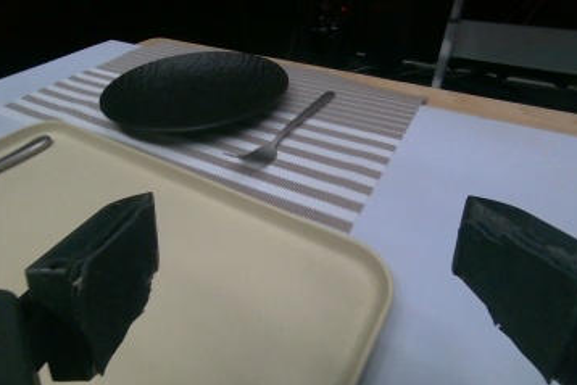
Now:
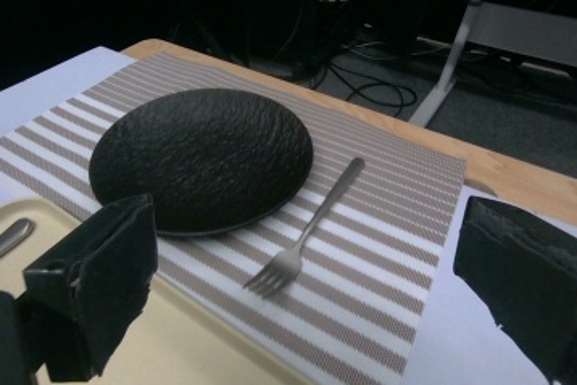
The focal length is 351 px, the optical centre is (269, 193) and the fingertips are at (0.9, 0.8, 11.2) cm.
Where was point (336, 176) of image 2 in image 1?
[308, 103]
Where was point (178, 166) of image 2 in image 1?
[174, 101]
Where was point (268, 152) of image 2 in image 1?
[251, 88]
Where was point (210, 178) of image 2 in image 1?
[201, 107]
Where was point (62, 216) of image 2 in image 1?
[77, 133]
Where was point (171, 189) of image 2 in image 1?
[168, 113]
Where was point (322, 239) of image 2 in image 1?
[296, 140]
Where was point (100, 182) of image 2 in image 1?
[109, 108]
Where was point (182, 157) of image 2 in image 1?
[178, 96]
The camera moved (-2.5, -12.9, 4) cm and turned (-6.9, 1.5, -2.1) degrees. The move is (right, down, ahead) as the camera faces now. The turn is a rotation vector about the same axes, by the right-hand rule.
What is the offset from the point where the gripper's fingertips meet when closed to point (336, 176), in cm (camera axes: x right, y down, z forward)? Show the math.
Same point in image 1: (308, 103)
Lens distortion: small
With the camera's turn undone = (308, 103) rotated by (6.9, -1.5, 2.1) degrees = (304, 58)
Shift in y = 58 - 176 = -118 px
Pixels from centre = 58 - 193 = -135 px
Depth = (focal length * move down - pixels from centre * move ahead) / shift = (351 * (-12.9) - (-135) * 4) / (-118) = (-4527.9 - (-540)) / (-118) = -3987.9 / (-118) = 33.8 cm
Right of the camera = (x - centre x) * depth / focal length = (336 - 269) * 33.8 / 351 = 6.5 cm
Down from the camera = (y - centre y) * depth / focal length = (176 - 193) * 33.8 / 351 = -1.6 cm
From the fingertips = (right, down, depth) - fingertips = (6.5, -1.6, 33.8) - (0.9, 0.8, 11.2) = (5.6, -2.4, 22.6) cm
Between the fingers? no
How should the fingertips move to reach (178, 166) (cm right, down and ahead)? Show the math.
Same point in image 1: (174, 101)
Lens distortion: small
With the camera's turn undone = (174, 101) rotated by (6.9, -1.5, 2.1) degrees = (164, 49)
Shift in y = 49 - 166 = -117 px
Pixels from centre = 49 - 193 = -144 px
Depth = (focal length * move down - pixels from centre * move ahead) / shift = (351 * (-12.9) - (-144) * 4) / (-117) = (-4527.9 - (-576)) / (-117) = -3951.9 / (-117) = 33.8 cm
Right of the camera = (x - centre x) * depth / focal length = (178 - 269) * 33.8 / 351 = -8.8 cm
Down from the camera = (y - centre y) * depth / focal length = (166 - 193) * 33.8 / 351 = -2.6 cm
From the fingertips = (right, down, depth) - fingertips = (-8.8, -2.6, 33.8) - (0.9, 0.8, 11.2) = (-9.7, -3.4, 22.6) cm
Between the fingers? no
